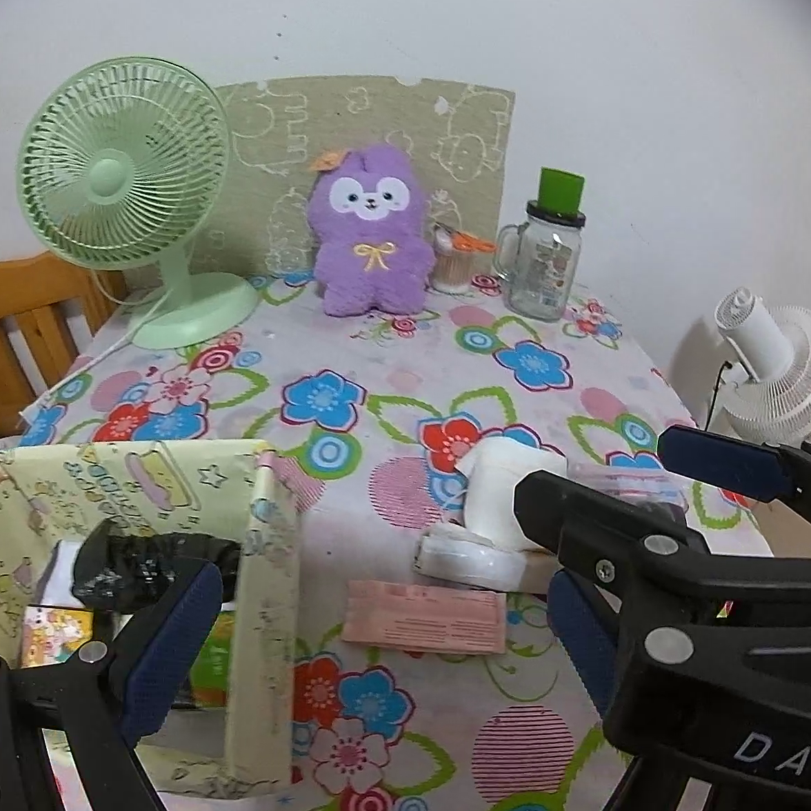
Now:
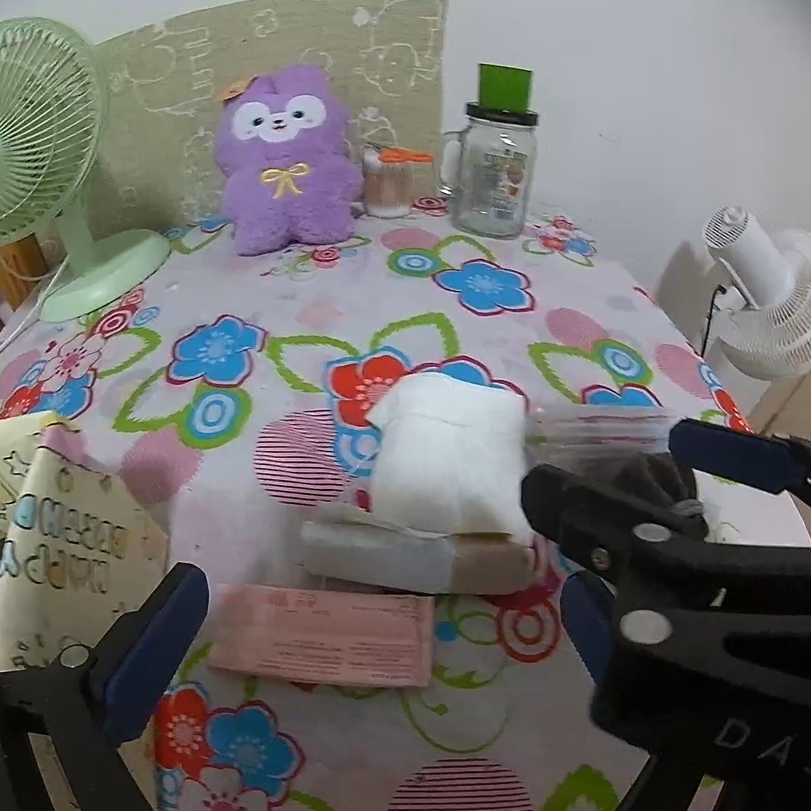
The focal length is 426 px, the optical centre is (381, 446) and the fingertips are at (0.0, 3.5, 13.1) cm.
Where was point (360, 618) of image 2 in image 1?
[457, 605]
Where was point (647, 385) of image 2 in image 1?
[656, 452]
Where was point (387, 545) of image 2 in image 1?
[479, 555]
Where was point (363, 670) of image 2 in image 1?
[461, 640]
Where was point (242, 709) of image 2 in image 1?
[367, 672]
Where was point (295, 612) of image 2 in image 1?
[412, 599]
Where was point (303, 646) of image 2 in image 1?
[417, 623]
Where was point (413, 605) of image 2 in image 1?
[493, 598]
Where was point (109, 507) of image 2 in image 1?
[290, 516]
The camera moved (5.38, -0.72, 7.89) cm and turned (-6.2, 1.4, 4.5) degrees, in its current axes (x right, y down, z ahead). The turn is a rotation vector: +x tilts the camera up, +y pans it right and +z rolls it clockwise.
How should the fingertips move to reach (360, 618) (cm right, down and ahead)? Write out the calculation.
In image 1: (457, 605)
Lens distortion: too large to triangulate
Depth by eye: about 16.4 cm
Right of the camera: about -0.9 cm
Down from the camera: about 7.0 cm
Offset = (right, down, depth) - fingertips = (-0.9, 7.0, 16.4) - (0.0, 3.5, 13.1) = (-0.9, 3.5, 3.3) cm
Would the fingertips close on that exact spot? no
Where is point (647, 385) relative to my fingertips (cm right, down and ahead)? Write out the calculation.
In image 1: (656, 452)
Lens distortion: too large to triangulate
Depth by eye: about 26.2 cm
Right of the camera: about 19.2 cm
Down from the camera: about -4.4 cm
Offset = (right, down, depth) - fingertips = (19.2, -4.4, 26.2) - (0.0, 3.5, 13.1) = (19.2, -7.9, 13.1) cm
Would the fingertips close on that exact spot? no
